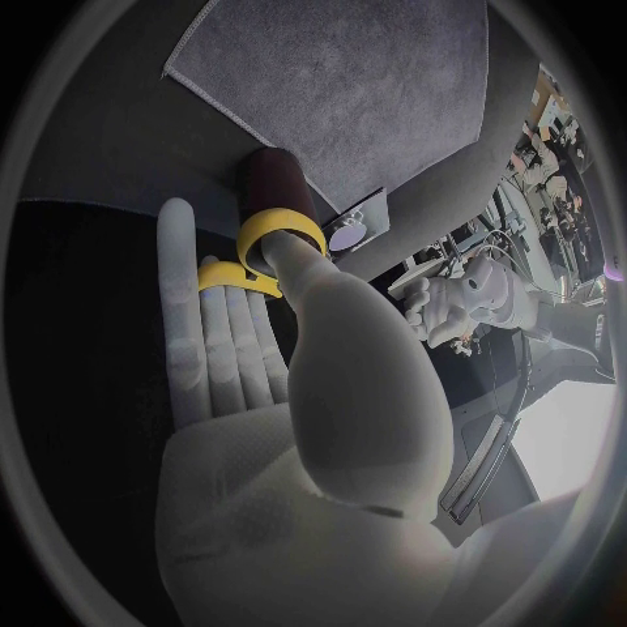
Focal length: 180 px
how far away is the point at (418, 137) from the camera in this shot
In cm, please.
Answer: roughly 17.1 centimeters
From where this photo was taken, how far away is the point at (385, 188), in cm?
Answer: roughly 25.1 centimeters
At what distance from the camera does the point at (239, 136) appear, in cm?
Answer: roughly 12.7 centimeters
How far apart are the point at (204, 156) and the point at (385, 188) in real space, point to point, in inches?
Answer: roughly 10.5 inches
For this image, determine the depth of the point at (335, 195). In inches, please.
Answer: roughly 9.6 inches
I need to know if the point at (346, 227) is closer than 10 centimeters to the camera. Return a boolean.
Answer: false
